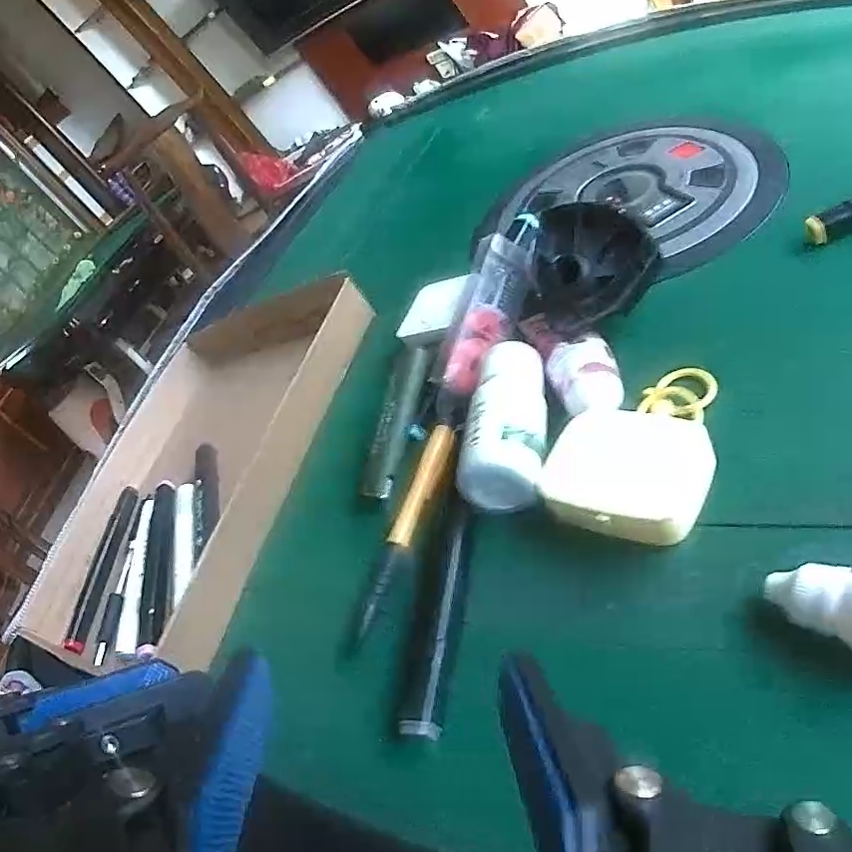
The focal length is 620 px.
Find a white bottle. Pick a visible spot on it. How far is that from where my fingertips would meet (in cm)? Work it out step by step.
Where the fingertips would meet: at (388, 669), depth ~ 12.9 cm
White bottle: at (503, 437), depth ~ 22.1 cm
Forward = object depth - fingertip depth = 22.1 - 12.9 = 9.2 cm
Right of the fingertips ~ 4.2 cm
Down from the fingertips ~ -5.9 cm
Total distance = sqrt(forward**2 + right**2 + down**2) = sqrt(9.2**2 + 4.2**2 + (-5.9)**2) = 11.7 cm
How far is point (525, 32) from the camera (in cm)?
171.5
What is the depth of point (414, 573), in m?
0.237
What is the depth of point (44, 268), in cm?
269.4
